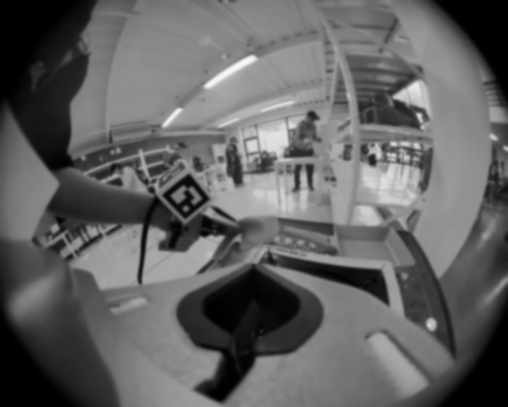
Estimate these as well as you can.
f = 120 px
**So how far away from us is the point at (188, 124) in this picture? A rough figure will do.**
Roughly 3.9 m from the viewpoint.

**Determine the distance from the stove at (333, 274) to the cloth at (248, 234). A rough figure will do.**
Roughly 0.2 m in a straight line.

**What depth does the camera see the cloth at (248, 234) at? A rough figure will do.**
Maybe 0.3 m.

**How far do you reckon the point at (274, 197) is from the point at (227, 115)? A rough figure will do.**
approx 3.8 m

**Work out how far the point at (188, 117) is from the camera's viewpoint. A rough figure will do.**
About 3.4 m.

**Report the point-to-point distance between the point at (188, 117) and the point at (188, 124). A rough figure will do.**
I get 0.6 m.

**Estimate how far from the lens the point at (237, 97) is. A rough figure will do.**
It's about 3.0 m away.

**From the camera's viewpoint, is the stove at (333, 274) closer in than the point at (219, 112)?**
Yes

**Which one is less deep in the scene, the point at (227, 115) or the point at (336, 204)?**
Should be the point at (336, 204).

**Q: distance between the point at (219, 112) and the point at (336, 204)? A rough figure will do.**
Just about 4.8 m.

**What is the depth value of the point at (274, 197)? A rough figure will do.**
The camera is 2.6 m from the point at (274, 197).

